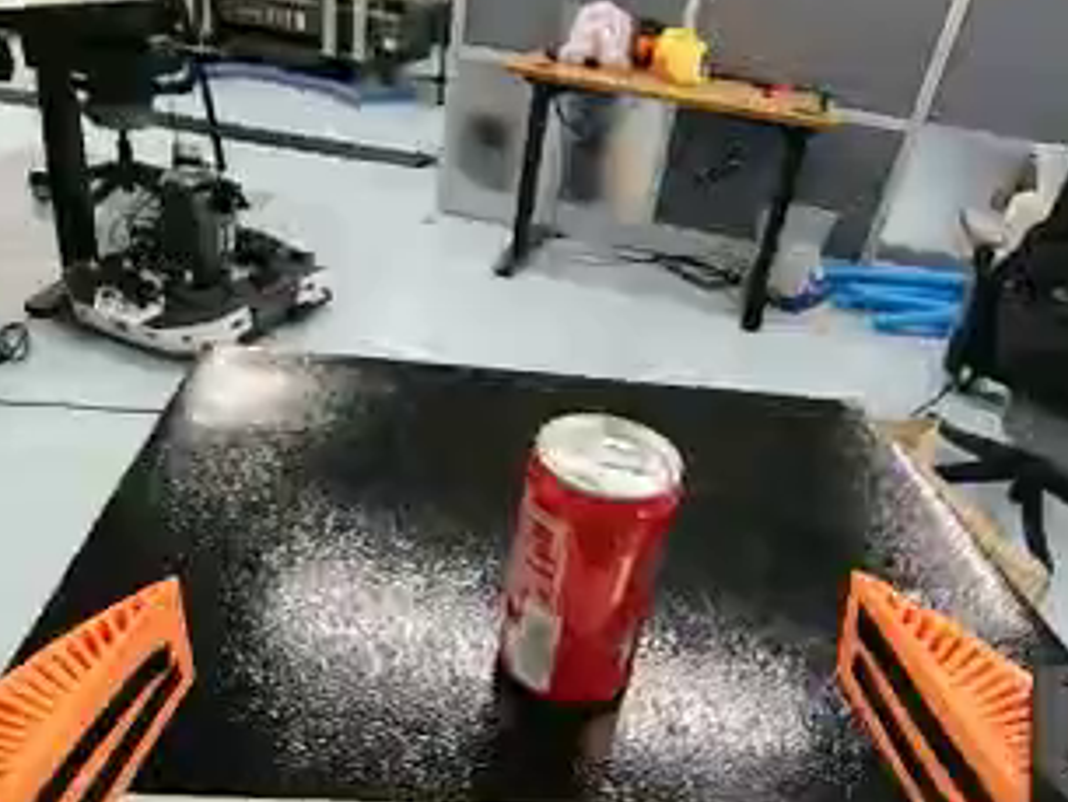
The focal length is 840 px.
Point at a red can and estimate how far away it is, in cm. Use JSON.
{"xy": [600, 499], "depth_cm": 29.8}
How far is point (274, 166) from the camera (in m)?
3.809
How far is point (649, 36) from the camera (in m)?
2.885
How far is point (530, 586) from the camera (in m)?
0.327
